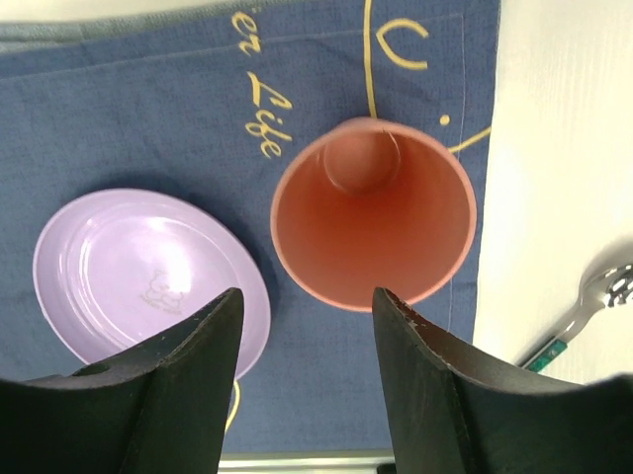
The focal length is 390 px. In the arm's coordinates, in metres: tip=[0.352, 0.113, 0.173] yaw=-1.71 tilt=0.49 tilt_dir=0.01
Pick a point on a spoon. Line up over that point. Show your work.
Spoon: pixel (609, 288)
Spot straight below the gripper: (318, 231)
Gap right in the image ~ 0.220 m
Gap up in the image ~ -0.068 m
Image right, in the arm's axes = (cos(yaw), sin(yaw)) = (cos(-1.71), sin(-1.71)) = (-0.139, -0.990)
Image up, in the arm's axes = (-sin(yaw), cos(yaw)) = (0.990, -0.139)
Move = gap right * image right + gap up * image up = 0.220 * (-0.139, -0.990) + (-0.068) * (0.990, -0.139) = (-0.098, -0.208) m
Target = tip + move = (0.352, 0.113) + (-0.098, -0.208) = (0.254, -0.095) m
Distance to move = sqrt((-0.098)**2 + (-0.208)**2) = 0.230 m
Lined up before moving (within 0.02 m)? 0.230 >= 0.02, so no
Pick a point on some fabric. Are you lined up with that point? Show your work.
Fabric: pixel (150, 111)
Spot straight below the gripper: (318, 231)
Gap right in the image ~ -0.127 m
Gap up in the image ~ 0.056 m
Image right, in the arm's axes = (cos(yaw), sin(yaw)) = (cos(-1.71), sin(-1.71)) = (-0.139, -0.990)
Image up, in the arm's axes = (-sin(yaw), cos(yaw)) = (0.990, -0.139)
Move = gap right * image right + gap up * image up = -0.127 * (-0.139, -0.990) + 0.056 * (0.990, -0.139) = (0.073, 0.118) m
Target = tip + move = (0.352, 0.113) + (0.073, 0.118) = (0.425, 0.231) m
Distance to move = sqrt(0.073**2 + 0.118**2) = 0.139 m
Lined up (within 0.02 m)? 0.139 >= 0.02, so no
